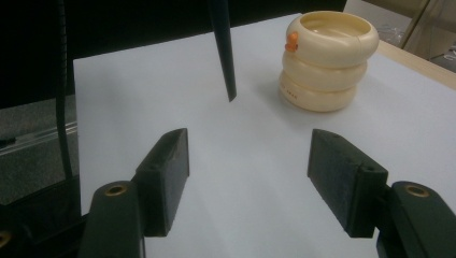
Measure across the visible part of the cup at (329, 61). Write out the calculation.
Real span ≈ 9.6 cm
Edge pixels: (282, 54), (365, 67)
Apparent span = √((365 − 282)² + (67 − 54)²) = 84 px
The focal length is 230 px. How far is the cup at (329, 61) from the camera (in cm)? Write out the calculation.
Depth = focal length × real span / apparent span = 230 × 9.6 / 84 = 26.3 cm
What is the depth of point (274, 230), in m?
0.202
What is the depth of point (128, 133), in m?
0.286
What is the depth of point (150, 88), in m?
0.350
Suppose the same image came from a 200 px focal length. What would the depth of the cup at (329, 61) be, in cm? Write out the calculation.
Depth = focal length × real span / apparent span = 200 × 9.6 / 84 = 22.9 cm
